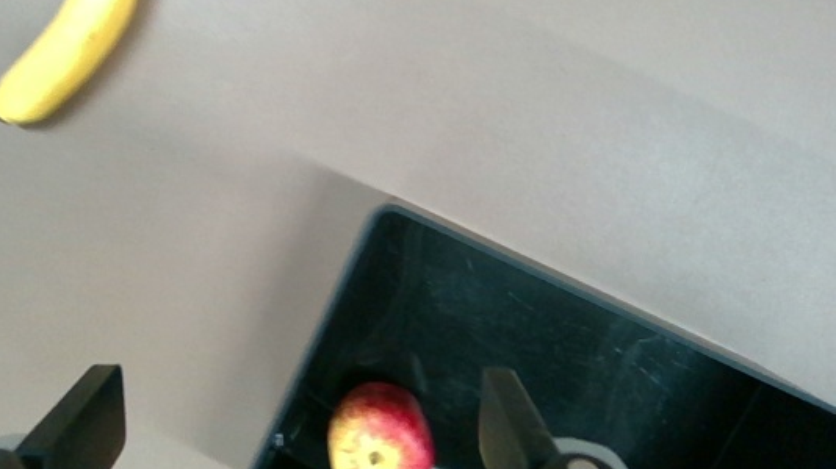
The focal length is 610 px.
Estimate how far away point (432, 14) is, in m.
0.432
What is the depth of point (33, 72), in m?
0.430
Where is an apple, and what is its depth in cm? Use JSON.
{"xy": [382, 454], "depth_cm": 39.6}
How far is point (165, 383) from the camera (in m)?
0.480
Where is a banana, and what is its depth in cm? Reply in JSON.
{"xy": [93, 16], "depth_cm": 42.1}
